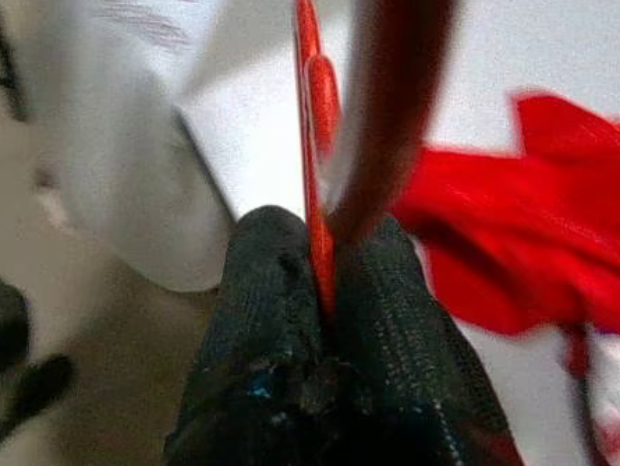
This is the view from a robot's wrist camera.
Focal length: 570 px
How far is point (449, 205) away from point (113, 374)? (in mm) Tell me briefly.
761 mm or so.
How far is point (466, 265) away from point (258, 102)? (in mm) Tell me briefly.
165 mm or so.
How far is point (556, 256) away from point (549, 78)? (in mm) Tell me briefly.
207 mm or so.
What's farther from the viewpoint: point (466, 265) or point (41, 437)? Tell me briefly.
That's point (41, 437).
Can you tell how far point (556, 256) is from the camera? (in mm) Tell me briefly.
274 mm or so.
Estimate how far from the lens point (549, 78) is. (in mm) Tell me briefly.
423 mm.
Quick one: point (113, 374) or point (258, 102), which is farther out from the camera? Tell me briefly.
I'd go with point (113, 374).
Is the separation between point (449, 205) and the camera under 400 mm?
yes
